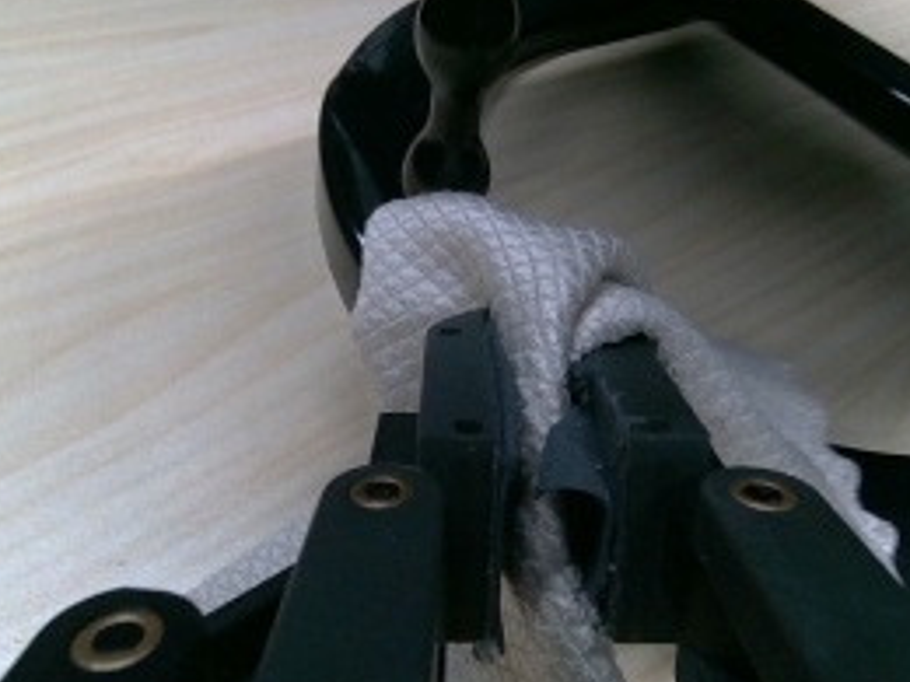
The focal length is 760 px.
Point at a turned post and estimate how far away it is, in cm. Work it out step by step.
Position in the image: (467, 40)
Edge pixels: (419, 54), (506, 61)
Size in the image = √((506 − 419)² + (61 − 54)²) = 87 px
Actual size ≈ 1.5 cm
Depth = focal length × actual size / size in the image = 760 × 1.5 / 87 = 13.1 cm
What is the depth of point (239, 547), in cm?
14.0
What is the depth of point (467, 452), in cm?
7.7
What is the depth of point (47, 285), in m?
0.174
